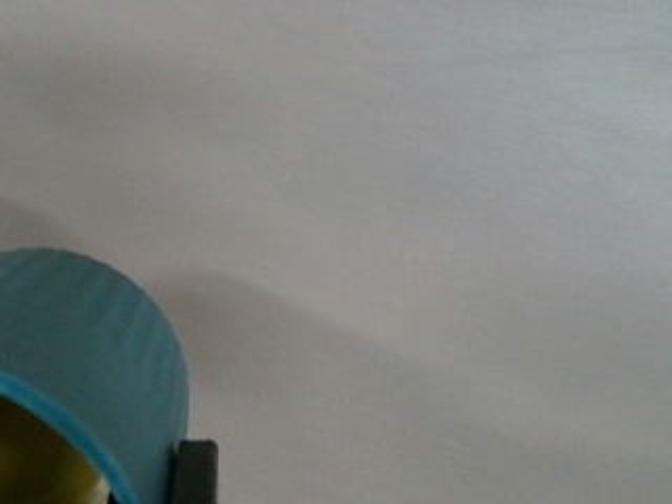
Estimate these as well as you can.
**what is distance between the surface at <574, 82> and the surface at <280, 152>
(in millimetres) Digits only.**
94

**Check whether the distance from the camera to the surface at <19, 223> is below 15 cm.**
no

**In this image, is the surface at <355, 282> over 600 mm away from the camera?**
no

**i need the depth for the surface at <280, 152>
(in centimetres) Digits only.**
26.0

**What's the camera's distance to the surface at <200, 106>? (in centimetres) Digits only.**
25.5

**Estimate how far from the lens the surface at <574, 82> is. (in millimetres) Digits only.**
260

